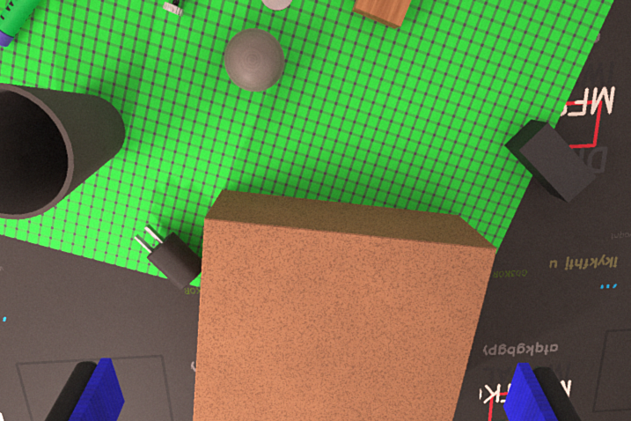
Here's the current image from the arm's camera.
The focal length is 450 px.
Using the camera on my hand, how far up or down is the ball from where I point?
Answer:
2.0 centimetres up
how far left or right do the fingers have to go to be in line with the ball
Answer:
4.1 centimetres to the left
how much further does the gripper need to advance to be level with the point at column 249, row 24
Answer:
roughly 28.8 centimetres
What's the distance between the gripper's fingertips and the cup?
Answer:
roughly 29.6 centimetres
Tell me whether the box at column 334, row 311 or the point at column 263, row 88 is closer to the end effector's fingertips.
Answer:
the box at column 334, row 311
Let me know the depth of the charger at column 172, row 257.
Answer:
roughly 35.8 centimetres
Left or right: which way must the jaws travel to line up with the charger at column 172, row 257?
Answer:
left
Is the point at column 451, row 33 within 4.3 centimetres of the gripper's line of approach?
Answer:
no
